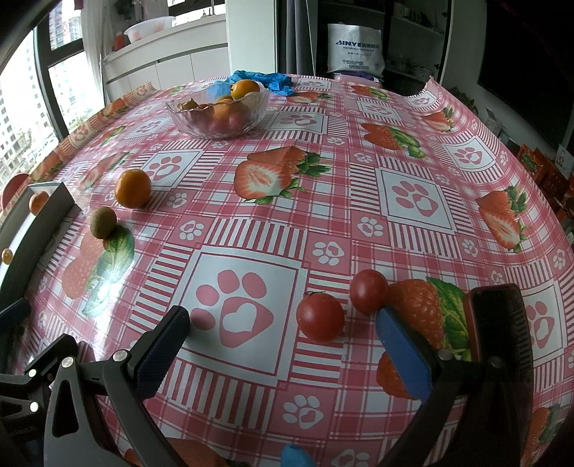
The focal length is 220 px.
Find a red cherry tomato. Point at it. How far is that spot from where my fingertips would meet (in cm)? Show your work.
Where the fingertips would meet: at (283, 306), depth ≈ 12.9 cm
Red cherry tomato: at (319, 313), depth ≈ 9.4 cm
Forward = object depth − fingertip depth = 9.4 − 12.9 = -3.5 cm
Right of the fingertips ≈ 1.6 cm
Down from the fingertips ≈ -0.6 cm
Total distance = √(forward² + right² + down²) = √((-3.5)² + 1.6² + (-0.6)²) = 3.9 cm
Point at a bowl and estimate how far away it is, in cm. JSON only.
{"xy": [222, 119], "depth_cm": 19.8}
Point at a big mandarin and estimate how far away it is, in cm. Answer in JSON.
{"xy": [132, 192], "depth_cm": 14.6}
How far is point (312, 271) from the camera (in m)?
0.13
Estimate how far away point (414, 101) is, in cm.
35.1
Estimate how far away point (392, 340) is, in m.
0.09
